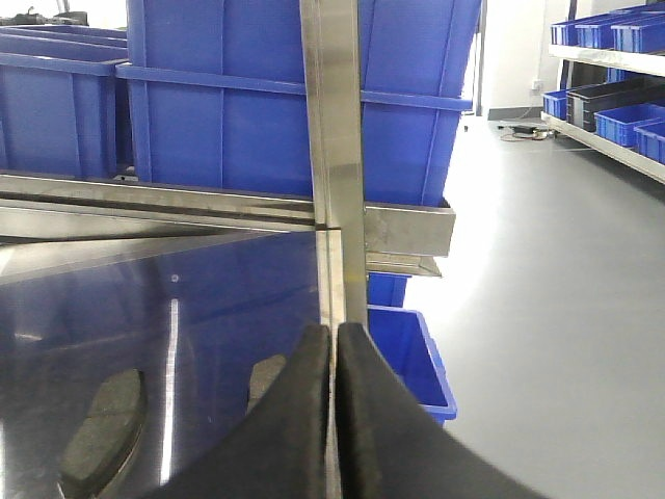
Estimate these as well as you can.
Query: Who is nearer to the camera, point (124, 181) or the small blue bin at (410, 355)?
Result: point (124, 181)
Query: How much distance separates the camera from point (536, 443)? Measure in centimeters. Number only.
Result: 146.9
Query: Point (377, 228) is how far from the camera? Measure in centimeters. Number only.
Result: 74.3
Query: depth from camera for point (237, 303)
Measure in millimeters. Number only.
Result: 501
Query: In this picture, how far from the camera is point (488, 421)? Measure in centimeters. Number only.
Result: 154.8
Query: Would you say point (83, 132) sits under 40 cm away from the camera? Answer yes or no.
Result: no
